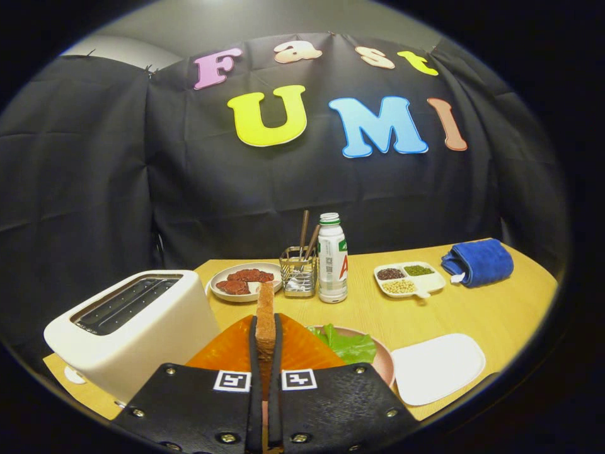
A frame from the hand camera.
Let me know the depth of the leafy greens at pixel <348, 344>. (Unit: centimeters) ~22.7 centimeters
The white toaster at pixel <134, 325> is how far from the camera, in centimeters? ~10.5 centimeters
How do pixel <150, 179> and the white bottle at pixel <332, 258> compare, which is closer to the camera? the white bottle at pixel <332, 258>
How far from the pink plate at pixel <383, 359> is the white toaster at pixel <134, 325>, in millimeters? ~275 millimeters
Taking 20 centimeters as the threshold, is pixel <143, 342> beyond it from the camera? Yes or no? no
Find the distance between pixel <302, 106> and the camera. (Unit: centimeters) ~67.1 centimeters
